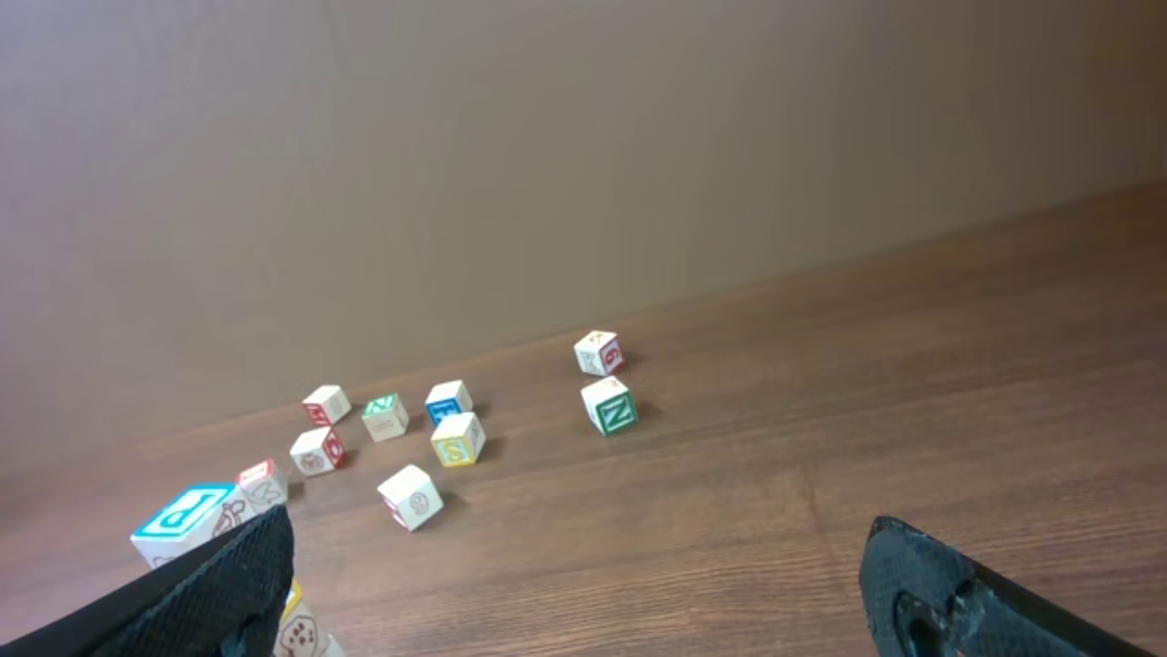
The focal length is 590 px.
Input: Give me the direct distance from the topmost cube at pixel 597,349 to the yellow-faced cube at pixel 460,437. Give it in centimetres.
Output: 14.4 cm
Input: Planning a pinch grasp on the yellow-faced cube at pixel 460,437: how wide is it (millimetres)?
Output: 39 mm
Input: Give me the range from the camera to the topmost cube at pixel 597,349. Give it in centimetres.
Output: 53.0 cm
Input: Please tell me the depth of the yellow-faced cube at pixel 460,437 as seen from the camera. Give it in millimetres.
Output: 465 mm
